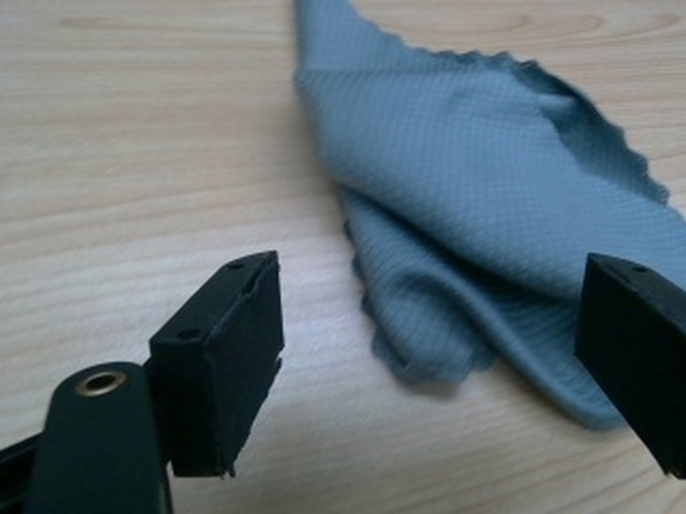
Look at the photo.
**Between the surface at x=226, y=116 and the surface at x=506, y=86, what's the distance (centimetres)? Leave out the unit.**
10.2

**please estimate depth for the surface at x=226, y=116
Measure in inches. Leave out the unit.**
7.0

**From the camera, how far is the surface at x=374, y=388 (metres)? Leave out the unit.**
0.124

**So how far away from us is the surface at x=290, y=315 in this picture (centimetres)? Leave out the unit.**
13.4

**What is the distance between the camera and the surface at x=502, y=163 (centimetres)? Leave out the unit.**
14.4

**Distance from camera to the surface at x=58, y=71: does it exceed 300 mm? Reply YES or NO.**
NO

